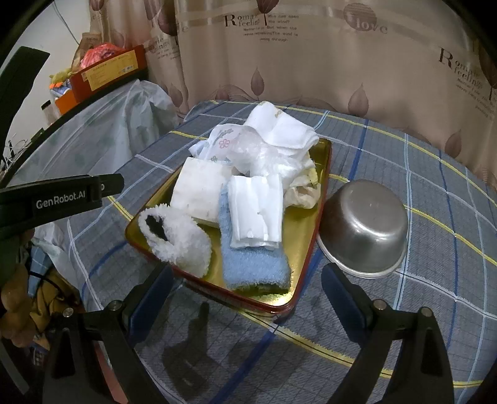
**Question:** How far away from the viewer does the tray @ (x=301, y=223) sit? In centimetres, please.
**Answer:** That's 21.0 centimetres.

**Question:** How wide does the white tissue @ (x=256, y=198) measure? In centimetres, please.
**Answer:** I'd say 4.3 centimetres.

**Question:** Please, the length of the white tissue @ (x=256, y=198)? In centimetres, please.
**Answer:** close to 6.1 centimetres

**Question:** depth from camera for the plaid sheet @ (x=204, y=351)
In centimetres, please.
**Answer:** I'd estimate 13.0 centimetres.

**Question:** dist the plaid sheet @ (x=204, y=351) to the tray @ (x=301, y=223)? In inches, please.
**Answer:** Estimated: 6.5 inches.

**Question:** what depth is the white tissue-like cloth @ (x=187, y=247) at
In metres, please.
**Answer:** It's roughly 0.148 metres from the lens.

